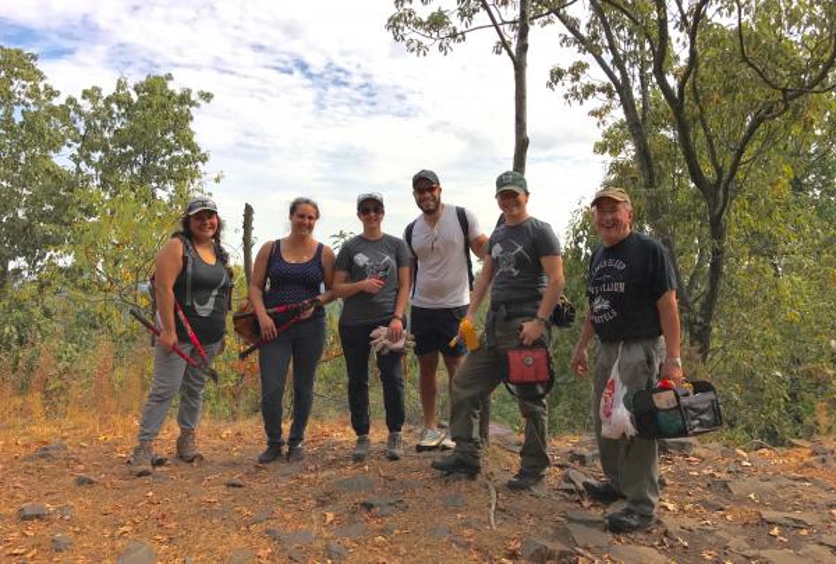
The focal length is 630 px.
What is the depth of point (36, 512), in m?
3.648
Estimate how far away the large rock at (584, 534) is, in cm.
341.0
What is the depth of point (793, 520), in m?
3.994
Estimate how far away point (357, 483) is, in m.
4.113
